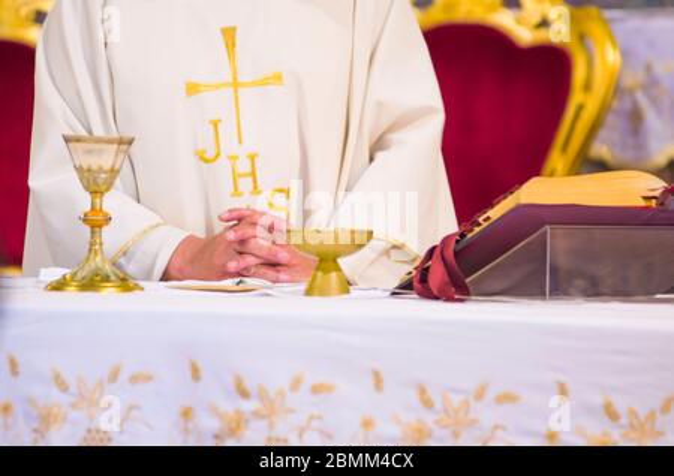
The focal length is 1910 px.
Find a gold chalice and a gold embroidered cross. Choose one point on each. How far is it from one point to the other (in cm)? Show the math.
Gold chalice: pixel (96, 183), depth ≈ 272.6 cm
Gold embroidered cross: pixel (235, 81), depth ≈ 357.1 cm
Difference in the image plane ≈ 26.4 cm
Depth difference = 357.1 - 272.6 = 84.5 cm
Straight-line distance = sqrt(difference in the image plane^2 + depth difference^2) = sqrt(26.4^2 + 84.5^2) = 88.5 cm
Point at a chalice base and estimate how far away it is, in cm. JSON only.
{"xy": [95, 279], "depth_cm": 268.4}
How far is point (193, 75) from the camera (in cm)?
359.1
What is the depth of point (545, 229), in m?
2.54
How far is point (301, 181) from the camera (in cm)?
357.9
